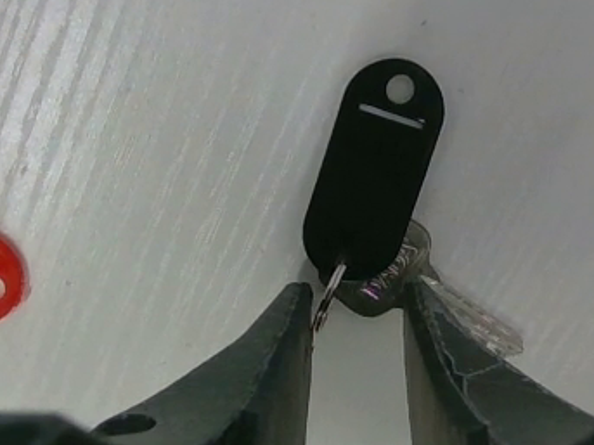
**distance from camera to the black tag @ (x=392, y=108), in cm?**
14.4 cm

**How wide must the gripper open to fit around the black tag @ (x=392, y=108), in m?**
0.022 m

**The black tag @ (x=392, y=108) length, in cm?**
4.5 cm

